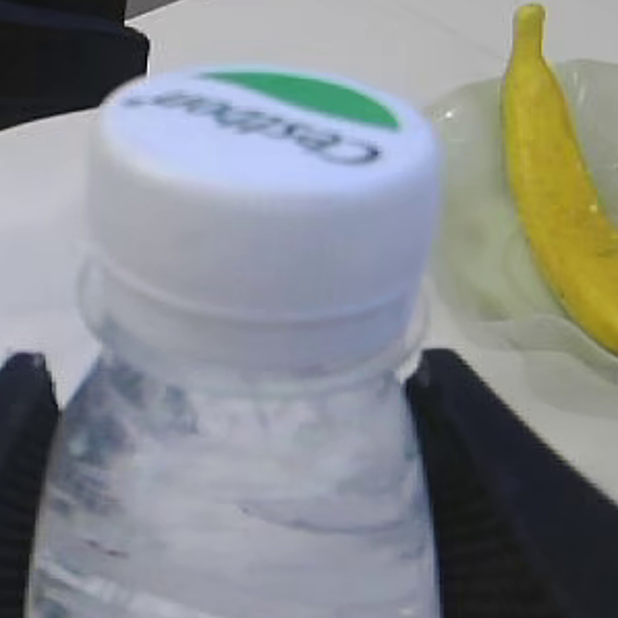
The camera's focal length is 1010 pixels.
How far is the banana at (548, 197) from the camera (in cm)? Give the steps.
Physical span ≈ 4.0 cm
Opposite edges: (519, 209), (592, 180)
Apparent span = sqrt((592 - 519)^2 + (209 - 180)^2) = 79 px
Distance = focal length * physical span / apparent span = 1010 * 4.0 / 79 = 51.1 cm
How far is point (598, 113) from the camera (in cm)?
57.7
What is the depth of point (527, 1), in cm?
75.9
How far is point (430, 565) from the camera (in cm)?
9.9
